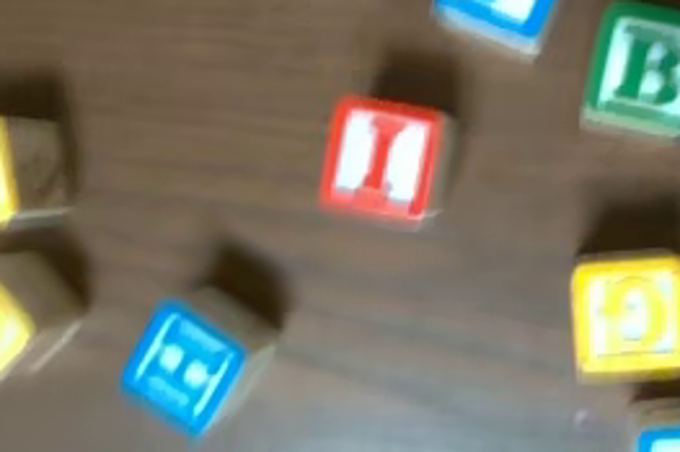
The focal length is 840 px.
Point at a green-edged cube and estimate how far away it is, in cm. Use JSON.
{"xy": [658, 40], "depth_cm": 22.1}
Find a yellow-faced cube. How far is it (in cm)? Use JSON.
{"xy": [634, 334], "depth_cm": 23.0}
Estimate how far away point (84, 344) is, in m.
0.283
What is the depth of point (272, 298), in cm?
27.3
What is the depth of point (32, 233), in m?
0.281
